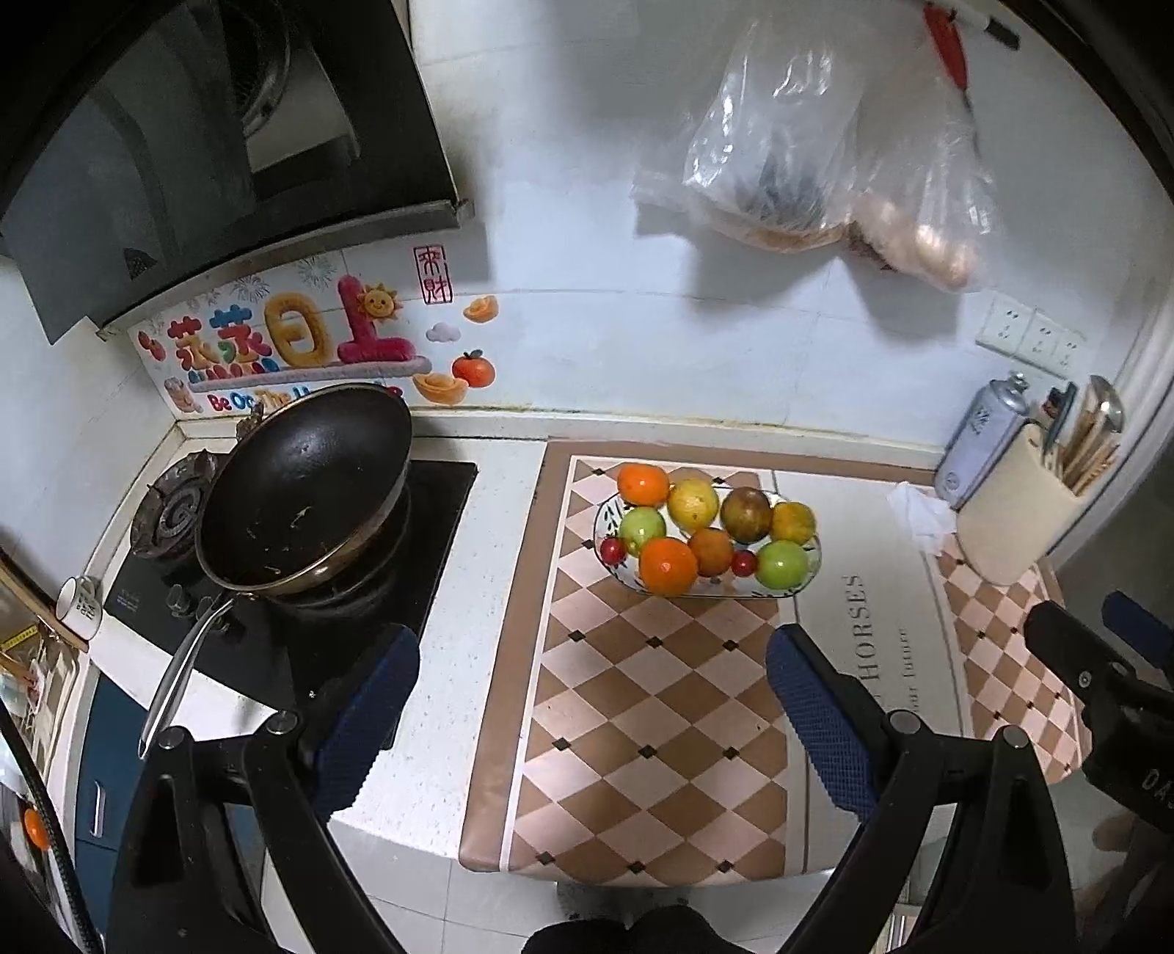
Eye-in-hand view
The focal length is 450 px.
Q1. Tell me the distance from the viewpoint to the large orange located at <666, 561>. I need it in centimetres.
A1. I'd say 43.3 centimetres.

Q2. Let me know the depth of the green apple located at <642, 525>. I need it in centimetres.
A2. Looks like 48.1 centimetres.

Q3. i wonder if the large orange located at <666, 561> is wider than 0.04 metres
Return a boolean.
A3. true

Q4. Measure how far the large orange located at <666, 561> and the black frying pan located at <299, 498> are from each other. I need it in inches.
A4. They're about 18.3 inches apart.

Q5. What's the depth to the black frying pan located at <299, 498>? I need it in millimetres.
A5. I'd say 503 millimetres.

